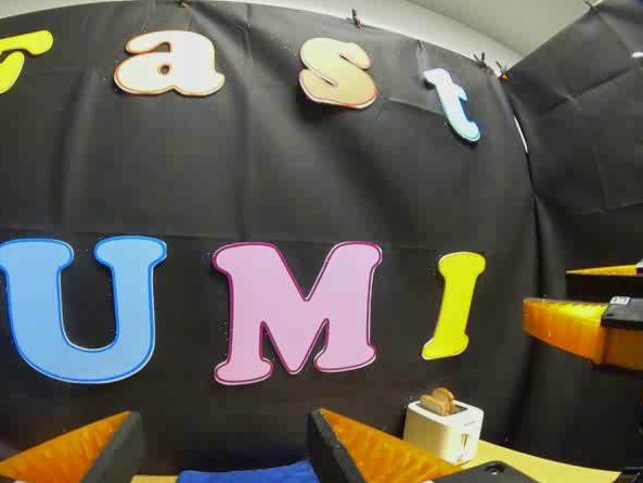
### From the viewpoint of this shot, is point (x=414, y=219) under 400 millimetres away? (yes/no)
no

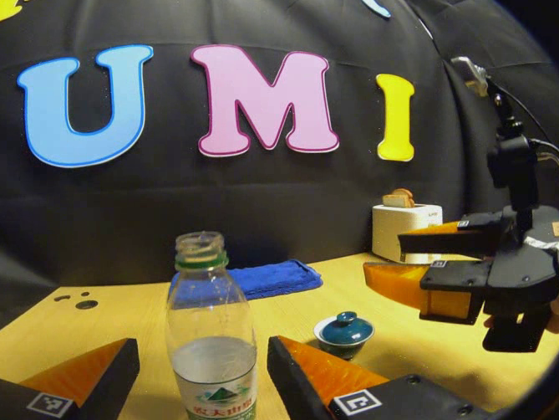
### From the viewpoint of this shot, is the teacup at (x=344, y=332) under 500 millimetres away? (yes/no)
yes

